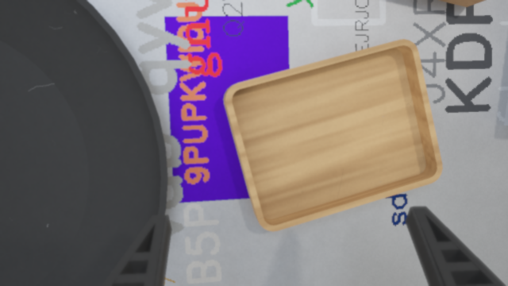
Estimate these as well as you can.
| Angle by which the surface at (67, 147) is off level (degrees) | 0 |
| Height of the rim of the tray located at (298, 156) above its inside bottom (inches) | 0.3 |
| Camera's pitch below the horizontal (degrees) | 80 |
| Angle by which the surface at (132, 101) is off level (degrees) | 23 |
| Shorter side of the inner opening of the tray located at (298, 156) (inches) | 2.0 |
